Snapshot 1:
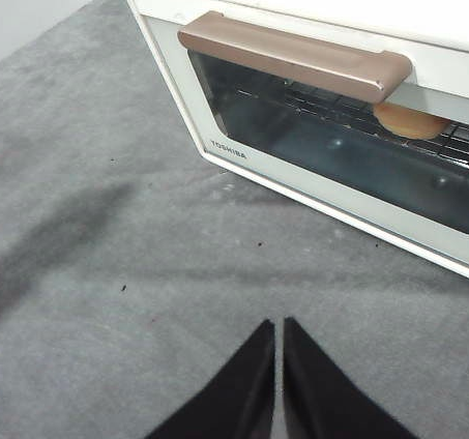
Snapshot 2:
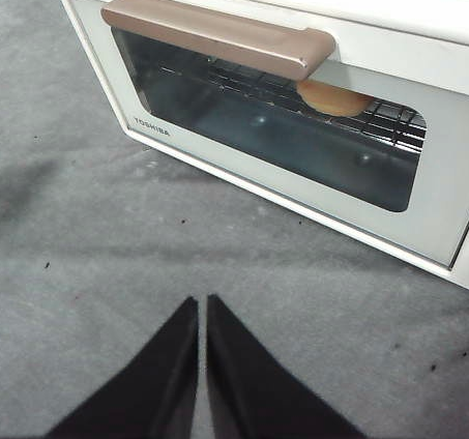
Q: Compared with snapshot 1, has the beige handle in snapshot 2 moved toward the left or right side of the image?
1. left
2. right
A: 1
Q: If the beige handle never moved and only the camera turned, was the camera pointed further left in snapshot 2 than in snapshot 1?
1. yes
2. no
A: 2
